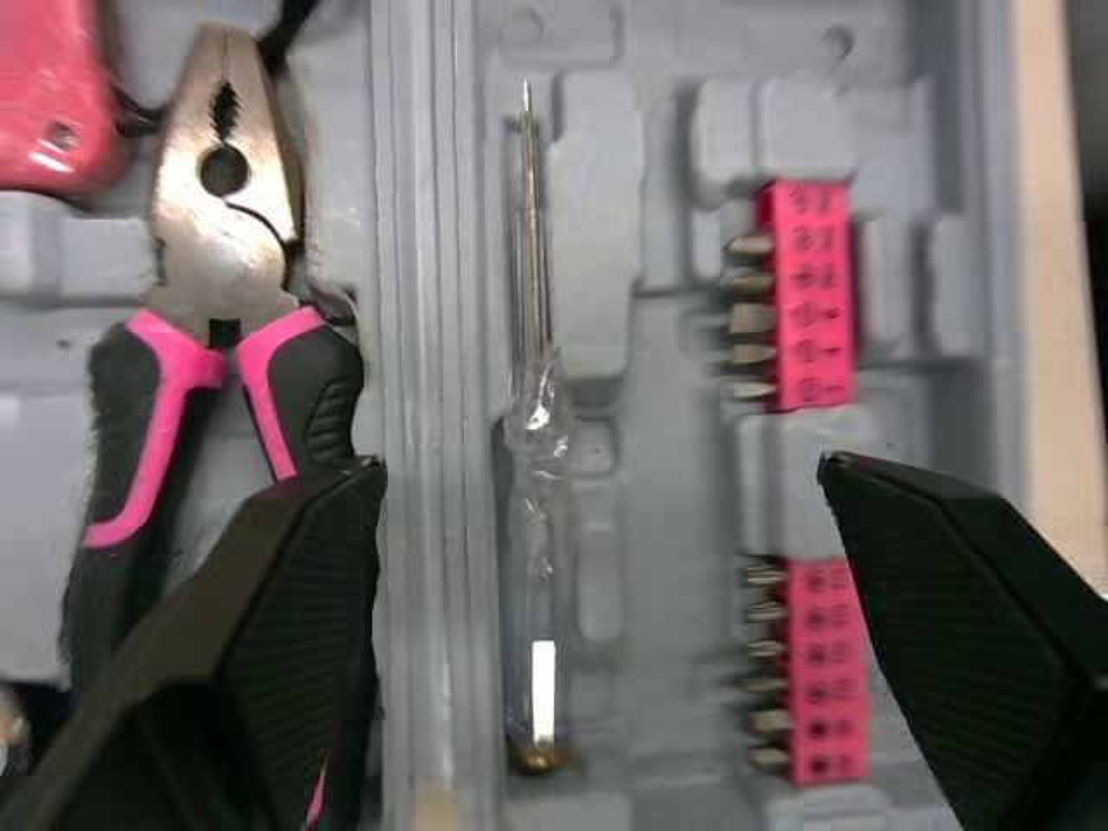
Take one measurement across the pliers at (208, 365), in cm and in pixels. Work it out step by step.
True size ≈ 4.7 cm
Edge pixels: (91, 353), (361, 382)
Size in pixels = sqrt((361 - 91)^2 + (382 - 353)^2) = 272 px
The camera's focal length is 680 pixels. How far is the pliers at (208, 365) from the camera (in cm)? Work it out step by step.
Distance = focal length * true size / size in pixels = 680 * 4.7 / 272 = 11.8 cm
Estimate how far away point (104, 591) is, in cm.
11.9
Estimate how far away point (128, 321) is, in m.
0.12
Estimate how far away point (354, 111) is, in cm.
13.1
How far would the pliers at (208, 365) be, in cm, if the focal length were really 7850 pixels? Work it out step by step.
Distance = focal length * true size / size in pixels = 7850 * 4.7 / 272 = 135.6 cm
